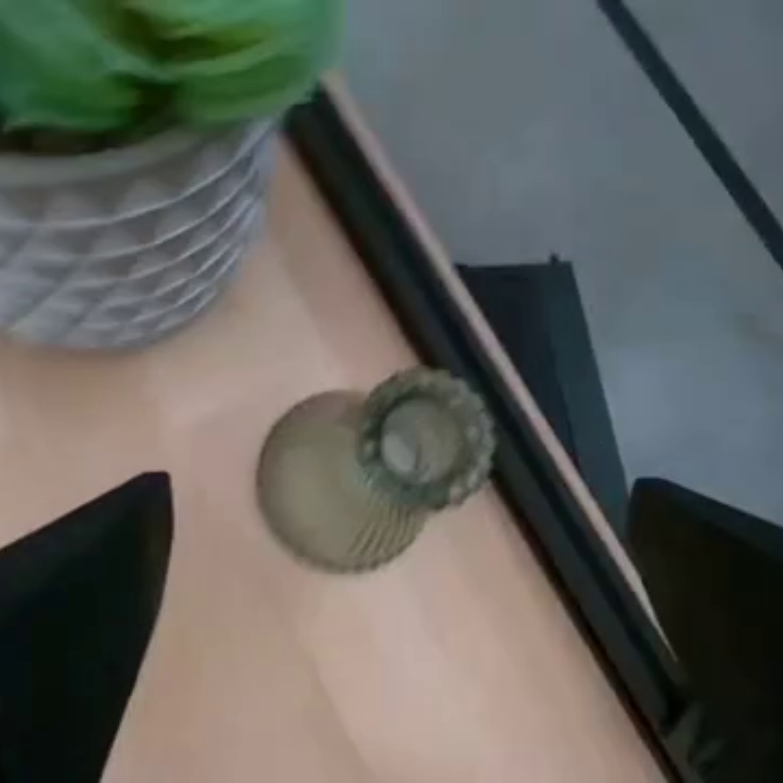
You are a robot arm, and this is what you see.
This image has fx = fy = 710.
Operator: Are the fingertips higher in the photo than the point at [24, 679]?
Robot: yes
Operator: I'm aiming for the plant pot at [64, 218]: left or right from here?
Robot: left
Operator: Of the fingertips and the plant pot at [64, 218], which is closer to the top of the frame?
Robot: the plant pot at [64, 218]
